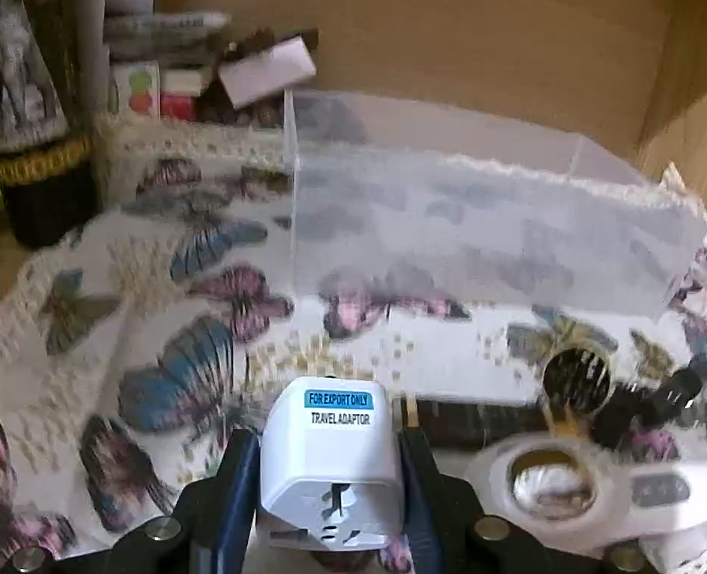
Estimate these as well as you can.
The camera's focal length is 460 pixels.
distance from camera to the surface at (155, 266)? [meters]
0.234
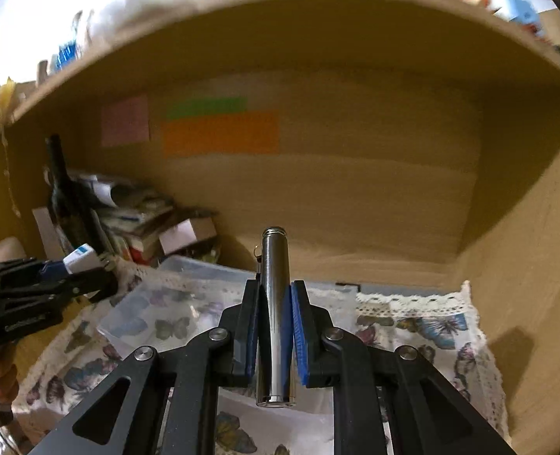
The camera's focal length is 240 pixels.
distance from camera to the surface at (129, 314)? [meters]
0.233
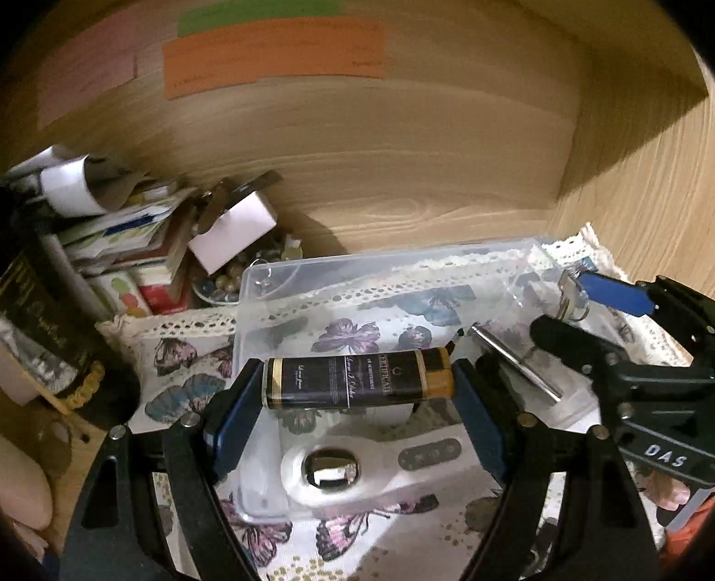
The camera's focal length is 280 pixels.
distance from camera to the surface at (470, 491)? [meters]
0.138
